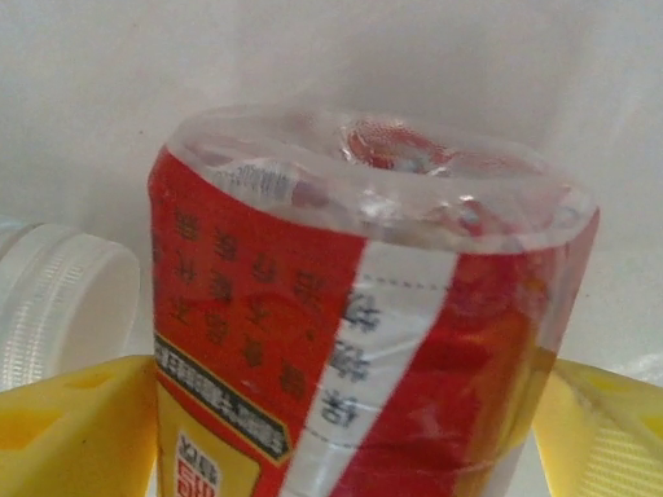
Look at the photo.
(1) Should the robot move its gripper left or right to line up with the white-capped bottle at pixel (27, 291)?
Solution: left
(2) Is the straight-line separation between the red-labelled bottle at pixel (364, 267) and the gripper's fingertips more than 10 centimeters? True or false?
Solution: false
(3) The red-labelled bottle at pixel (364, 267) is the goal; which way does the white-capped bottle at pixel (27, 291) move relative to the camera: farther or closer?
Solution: closer
